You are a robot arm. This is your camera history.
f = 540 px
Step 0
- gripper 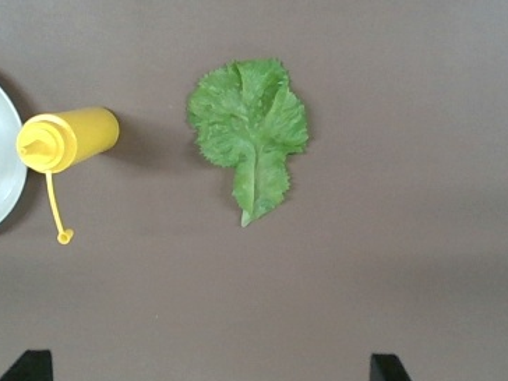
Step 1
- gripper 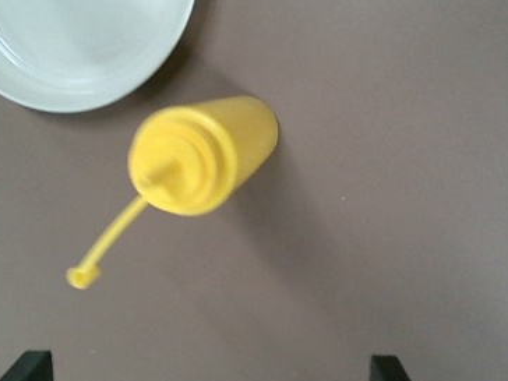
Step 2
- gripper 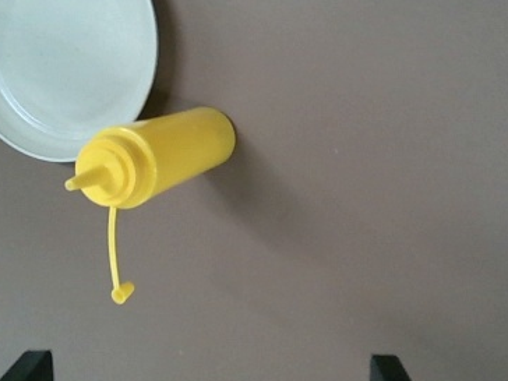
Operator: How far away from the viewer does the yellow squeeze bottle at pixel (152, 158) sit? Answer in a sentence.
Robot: Measured from the camera, the yellow squeeze bottle at pixel (152, 158) is 0.294 meters away.
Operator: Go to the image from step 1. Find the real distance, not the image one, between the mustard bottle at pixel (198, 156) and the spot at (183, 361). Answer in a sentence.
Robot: The distance separating the mustard bottle at pixel (198, 156) and the spot at (183, 361) is roughly 0.245 meters.
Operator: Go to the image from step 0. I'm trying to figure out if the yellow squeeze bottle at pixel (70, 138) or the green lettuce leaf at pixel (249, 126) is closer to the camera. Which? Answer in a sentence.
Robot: When the yellow squeeze bottle at pixel (70, 138) and the green lettuce leaf at pixel (249, 126) are compared by distance to the camera, the closer is the yellow squeeze bottle.
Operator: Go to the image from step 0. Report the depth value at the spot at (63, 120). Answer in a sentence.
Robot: The camera sees the spot at (63, 120) at a depth of 0.429 meters.
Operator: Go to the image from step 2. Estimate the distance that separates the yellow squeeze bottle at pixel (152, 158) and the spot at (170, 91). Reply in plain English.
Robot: Straight-line distance, the yellow squeeze bottle at pixel (152, 158) to the spot at (170, 91): 0.151 meters.
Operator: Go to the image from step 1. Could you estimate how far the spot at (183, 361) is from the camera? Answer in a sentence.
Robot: The distance between the lens and the spot at (183, 361) is 0.419 meters.
